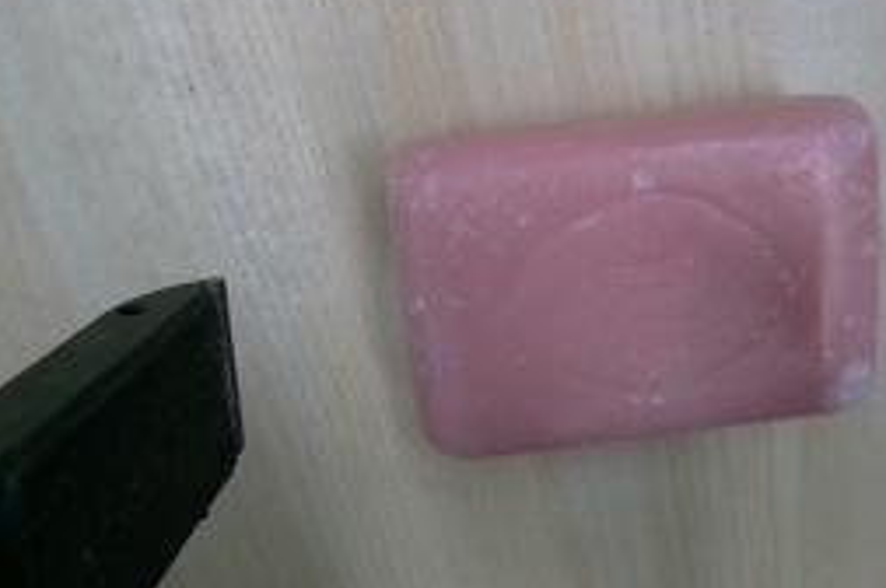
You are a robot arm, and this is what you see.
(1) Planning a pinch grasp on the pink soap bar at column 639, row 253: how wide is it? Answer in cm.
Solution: 5.0 cm
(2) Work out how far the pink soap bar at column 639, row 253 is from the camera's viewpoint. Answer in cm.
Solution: 11.5 cm
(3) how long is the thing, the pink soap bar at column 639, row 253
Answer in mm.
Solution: 73 mm
